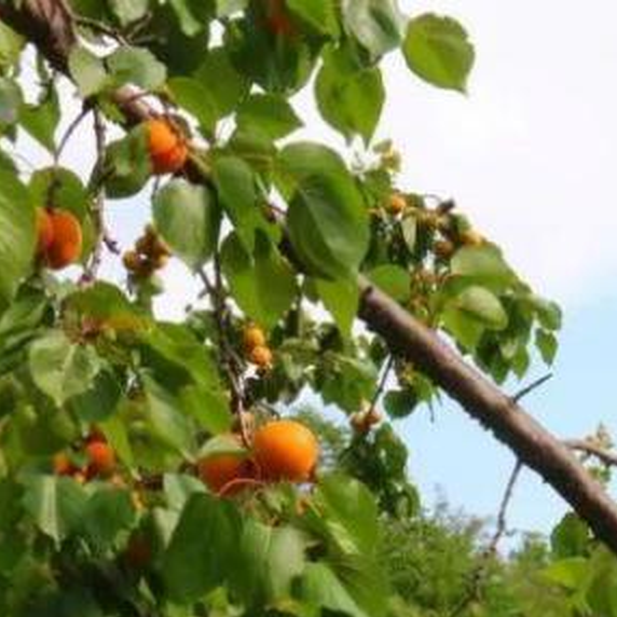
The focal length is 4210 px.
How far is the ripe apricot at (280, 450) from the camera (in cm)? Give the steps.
Edge pixels: (250, 450), (319, 450)
Actual span ≈ 4.9 cm
Apparent span = 319 - 250 = 69 px
Distance = focal length * actual span / apparent span = 4210 * 4.9 / 69 = 299.0 cm
